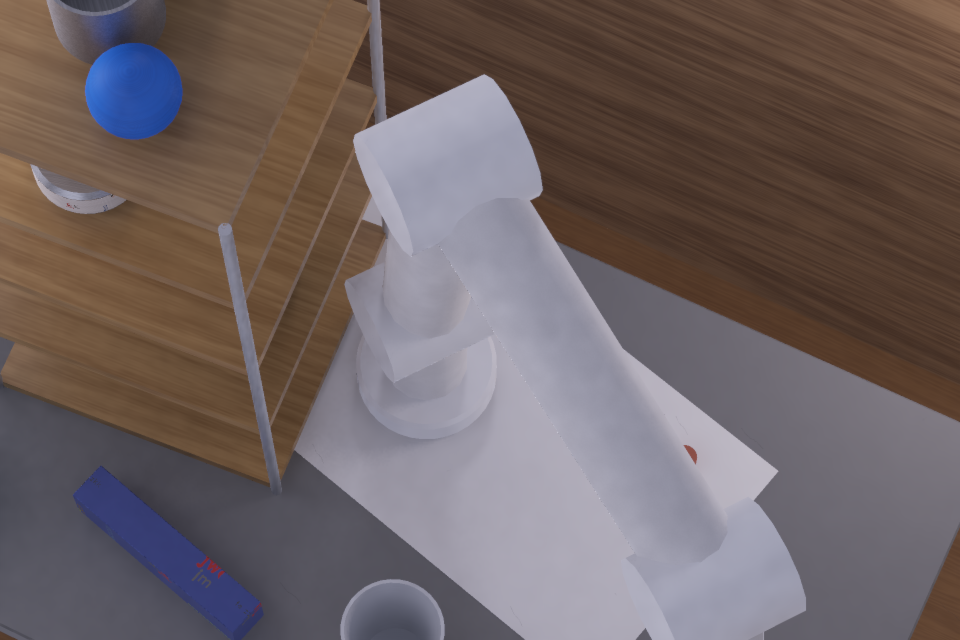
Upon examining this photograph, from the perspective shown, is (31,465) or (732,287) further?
(732,287)

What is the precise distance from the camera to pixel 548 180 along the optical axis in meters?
3.49

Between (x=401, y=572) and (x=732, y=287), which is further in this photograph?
(x=732, y=287)

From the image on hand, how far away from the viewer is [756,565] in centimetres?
215.7

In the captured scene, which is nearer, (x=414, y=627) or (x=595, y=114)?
(x=414, y=627)

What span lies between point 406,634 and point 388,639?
16mm

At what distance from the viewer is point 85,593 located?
8.550ft

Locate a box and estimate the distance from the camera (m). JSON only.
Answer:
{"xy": [168, 555], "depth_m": 2.572}

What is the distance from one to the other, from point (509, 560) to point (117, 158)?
27.02 inches

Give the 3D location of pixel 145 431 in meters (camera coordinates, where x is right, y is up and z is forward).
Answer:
(-0.296, -0.099, 2.643)

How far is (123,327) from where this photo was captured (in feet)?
7.77

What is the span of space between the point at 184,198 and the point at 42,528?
2.108ft

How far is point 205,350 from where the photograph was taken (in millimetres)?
2351

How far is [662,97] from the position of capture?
3.14 m

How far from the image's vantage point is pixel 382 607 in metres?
2.55

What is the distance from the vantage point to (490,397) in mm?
2659

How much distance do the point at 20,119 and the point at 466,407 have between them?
65.9 centimetres

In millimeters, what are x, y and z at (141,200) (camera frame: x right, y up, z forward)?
(-235, 83, 2075)
